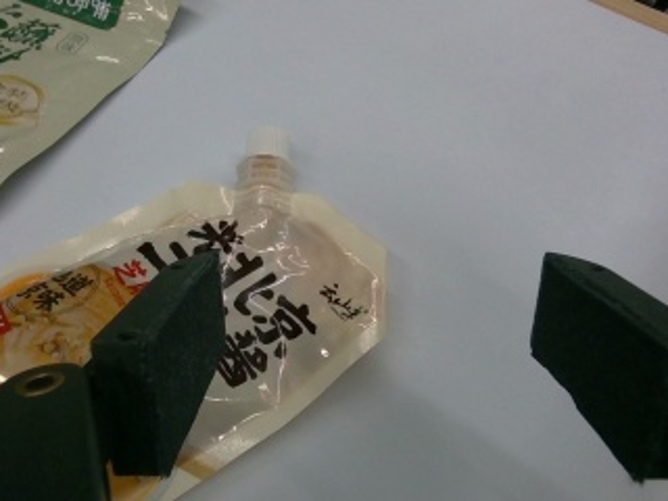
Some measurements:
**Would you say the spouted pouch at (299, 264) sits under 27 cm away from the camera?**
Yes.

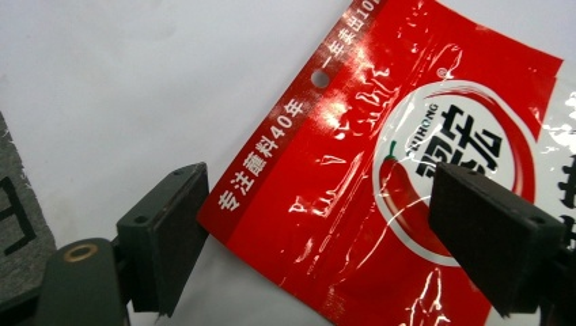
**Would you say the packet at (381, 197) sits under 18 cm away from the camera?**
Yes.

